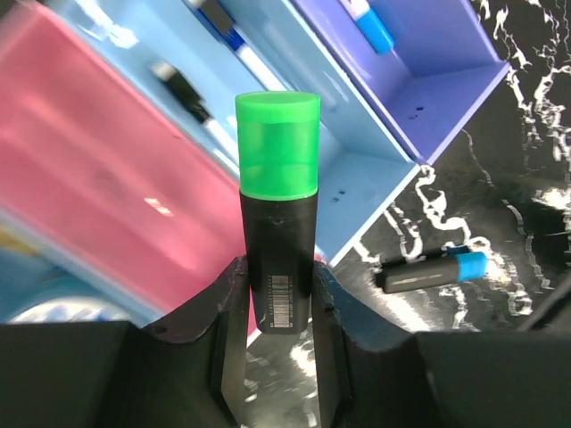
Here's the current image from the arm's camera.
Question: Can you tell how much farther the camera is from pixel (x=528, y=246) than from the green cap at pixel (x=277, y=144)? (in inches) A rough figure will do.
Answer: 10 inches

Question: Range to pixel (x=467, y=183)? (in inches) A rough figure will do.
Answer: 12 inches

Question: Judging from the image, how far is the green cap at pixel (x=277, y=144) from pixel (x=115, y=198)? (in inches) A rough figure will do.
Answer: 6 inches

